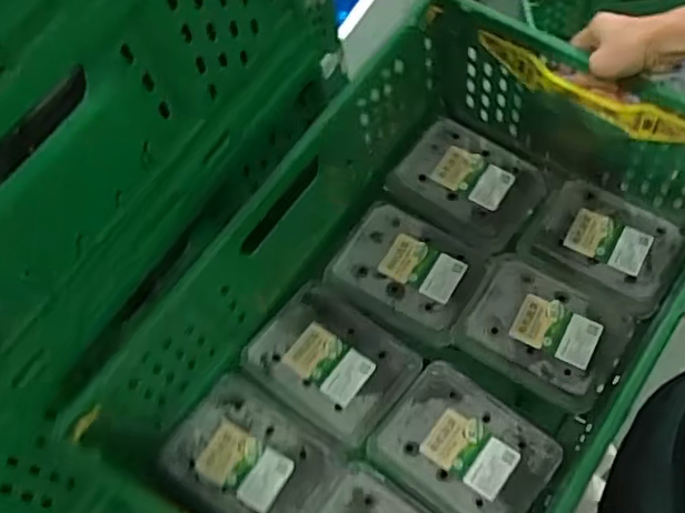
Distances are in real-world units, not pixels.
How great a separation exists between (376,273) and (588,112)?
29.6 cm

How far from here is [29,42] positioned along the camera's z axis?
1.552ft

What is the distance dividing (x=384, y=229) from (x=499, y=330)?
184 millimetres

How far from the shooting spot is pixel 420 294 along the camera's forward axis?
2.410 feet

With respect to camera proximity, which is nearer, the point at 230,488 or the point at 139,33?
the point at 139,33

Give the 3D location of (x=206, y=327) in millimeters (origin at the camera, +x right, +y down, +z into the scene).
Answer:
(-134, 73, 686)

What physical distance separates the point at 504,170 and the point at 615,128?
0.450 ft

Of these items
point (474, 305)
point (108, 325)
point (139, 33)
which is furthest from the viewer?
point (474, 305)

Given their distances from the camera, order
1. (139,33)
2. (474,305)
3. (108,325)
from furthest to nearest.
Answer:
(474,305) > (108,325) > (139,33)

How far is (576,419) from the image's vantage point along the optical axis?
0.689 metres

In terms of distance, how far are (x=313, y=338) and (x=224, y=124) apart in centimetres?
23.8

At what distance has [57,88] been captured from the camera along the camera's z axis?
1.684 feet

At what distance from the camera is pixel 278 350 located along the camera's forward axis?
740 mm

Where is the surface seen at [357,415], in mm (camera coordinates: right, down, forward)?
(17, 170, 693)

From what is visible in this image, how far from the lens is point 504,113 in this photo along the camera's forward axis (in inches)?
32.64

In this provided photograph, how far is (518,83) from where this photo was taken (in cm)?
76.2

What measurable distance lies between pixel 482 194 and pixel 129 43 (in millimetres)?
413

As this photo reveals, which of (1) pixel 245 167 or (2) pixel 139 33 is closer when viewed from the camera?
(2) pixel 139 33

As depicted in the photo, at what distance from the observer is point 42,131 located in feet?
1.716

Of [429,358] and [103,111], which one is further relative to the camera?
[429,358]

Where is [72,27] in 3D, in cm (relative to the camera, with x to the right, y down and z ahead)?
(-18.2, -15.5, 49.8)

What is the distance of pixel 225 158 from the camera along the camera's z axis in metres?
0.687

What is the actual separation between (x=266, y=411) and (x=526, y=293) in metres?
0.311
